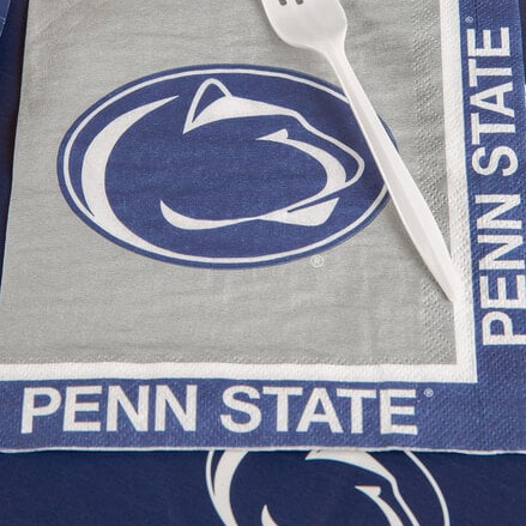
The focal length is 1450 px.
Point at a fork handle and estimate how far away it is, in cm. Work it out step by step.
Location: (399, 180)
Edge pixels: (332, 48), (457, 297)
Apparent span = √((457 - 332)² + (297 - 48)²) = 279 px
Real span ≈ 8.5 cm
Distance = focal length · real span / apparent span = 1450 · 8.5 / 279 = 44.2 cm
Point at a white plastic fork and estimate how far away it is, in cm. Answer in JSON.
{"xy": [327, 40], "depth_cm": 47.8}
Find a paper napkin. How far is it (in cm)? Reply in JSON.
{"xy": [265, 230], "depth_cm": 44.6}
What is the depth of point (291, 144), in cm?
46.1
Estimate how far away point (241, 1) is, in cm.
49.3
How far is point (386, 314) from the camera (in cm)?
43.2
